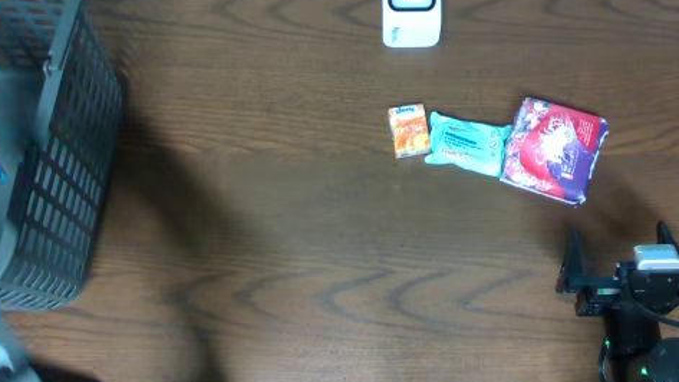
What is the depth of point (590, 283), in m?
0.701
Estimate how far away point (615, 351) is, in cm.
69.7
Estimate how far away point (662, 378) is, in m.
0.592
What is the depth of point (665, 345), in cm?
60.5
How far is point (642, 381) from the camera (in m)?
0.618
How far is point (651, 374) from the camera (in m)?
0.596
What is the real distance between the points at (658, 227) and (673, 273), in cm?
6.0
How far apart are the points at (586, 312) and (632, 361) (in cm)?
10.2
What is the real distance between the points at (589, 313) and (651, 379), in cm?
14.9
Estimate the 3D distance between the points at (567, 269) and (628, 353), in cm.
10.5
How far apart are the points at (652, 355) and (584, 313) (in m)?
0.145
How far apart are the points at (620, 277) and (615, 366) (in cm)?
9.3
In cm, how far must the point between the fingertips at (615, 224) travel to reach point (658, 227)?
4.8
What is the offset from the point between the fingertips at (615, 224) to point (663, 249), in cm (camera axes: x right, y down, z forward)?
5.3, 2.8, -0.9
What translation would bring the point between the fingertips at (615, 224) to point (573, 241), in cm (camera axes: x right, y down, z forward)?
-5.6, 1.8, -2.3
